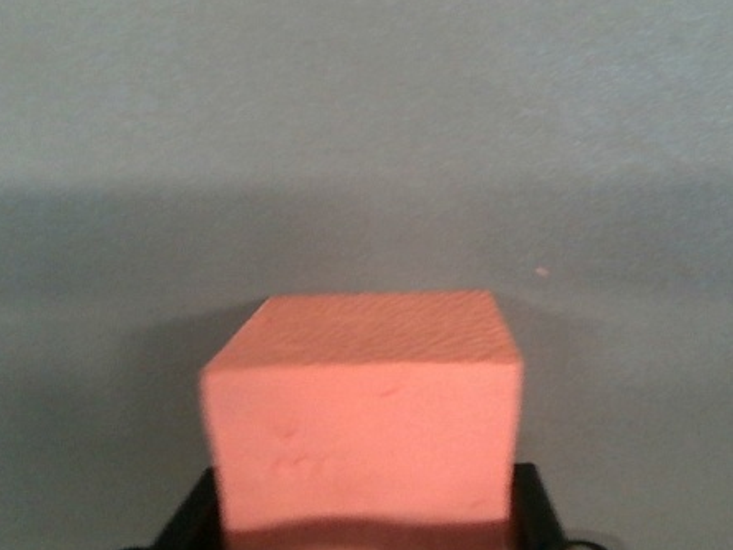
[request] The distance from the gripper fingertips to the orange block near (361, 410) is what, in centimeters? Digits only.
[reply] 5.4
